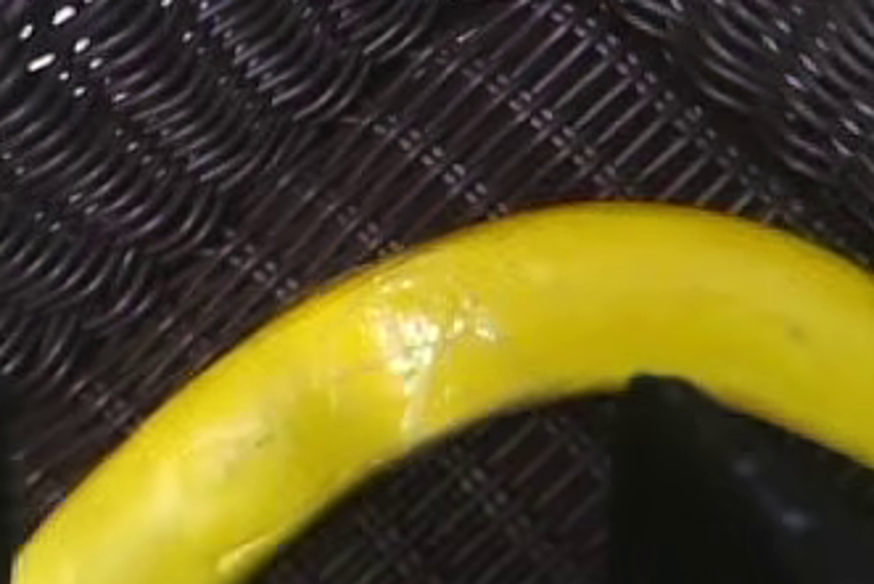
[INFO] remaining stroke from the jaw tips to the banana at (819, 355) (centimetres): 8.9
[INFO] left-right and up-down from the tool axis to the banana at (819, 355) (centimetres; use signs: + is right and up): (8.6, -3.9)
